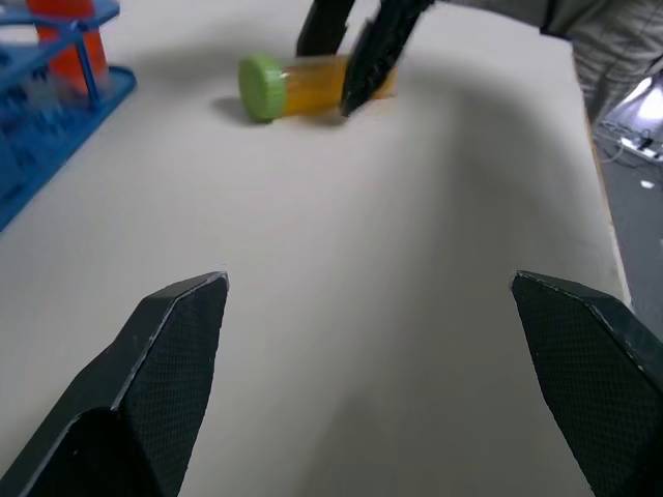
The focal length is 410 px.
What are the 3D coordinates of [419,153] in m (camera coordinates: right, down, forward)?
(0.049, -0.054, 0.231)

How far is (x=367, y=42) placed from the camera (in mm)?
217

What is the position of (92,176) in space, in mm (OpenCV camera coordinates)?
(-105, -32, 179)

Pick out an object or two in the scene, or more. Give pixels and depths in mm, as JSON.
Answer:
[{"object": "yellow tube", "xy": [301, 85], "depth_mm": 235}]

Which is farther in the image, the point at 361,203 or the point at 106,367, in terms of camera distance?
the point at 361,203

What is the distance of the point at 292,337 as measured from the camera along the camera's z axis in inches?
5.22

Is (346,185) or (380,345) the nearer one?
(380,345)

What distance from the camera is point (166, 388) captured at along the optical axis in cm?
6.7

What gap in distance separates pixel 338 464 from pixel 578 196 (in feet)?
0.659

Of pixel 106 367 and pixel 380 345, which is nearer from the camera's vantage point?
pixel 106 367

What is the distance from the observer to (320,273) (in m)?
0.155

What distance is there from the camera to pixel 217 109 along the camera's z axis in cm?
23.4

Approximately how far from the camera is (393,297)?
0.498 ft

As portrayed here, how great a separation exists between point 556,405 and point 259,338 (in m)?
0.084

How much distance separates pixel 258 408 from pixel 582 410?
0.258 ft

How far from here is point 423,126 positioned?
0.255 meters

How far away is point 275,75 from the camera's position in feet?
0.733

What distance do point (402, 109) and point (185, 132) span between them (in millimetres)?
138
